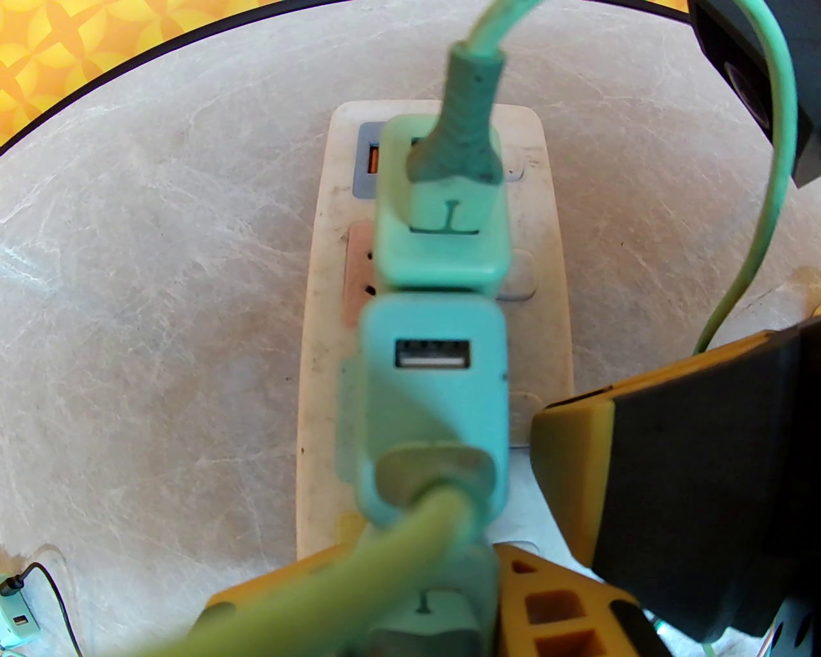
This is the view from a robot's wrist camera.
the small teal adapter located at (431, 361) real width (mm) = 25
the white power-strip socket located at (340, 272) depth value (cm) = 12.2
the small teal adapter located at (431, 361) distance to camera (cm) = 7.1
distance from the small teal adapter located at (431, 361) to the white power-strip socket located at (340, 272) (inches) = 2.4
